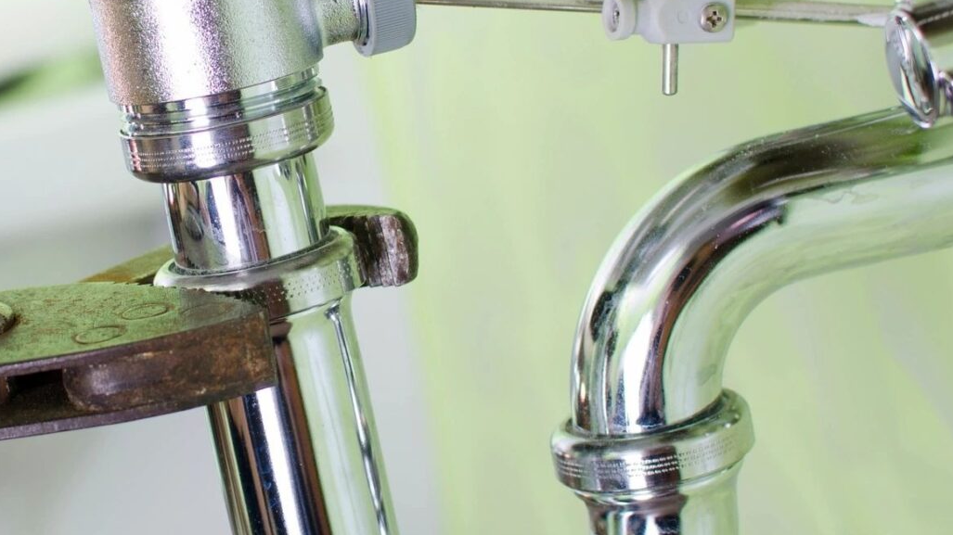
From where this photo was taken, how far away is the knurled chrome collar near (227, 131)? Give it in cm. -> 54.1 cm
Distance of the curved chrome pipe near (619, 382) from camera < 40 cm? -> no
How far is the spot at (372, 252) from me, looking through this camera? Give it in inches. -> 23.1 in
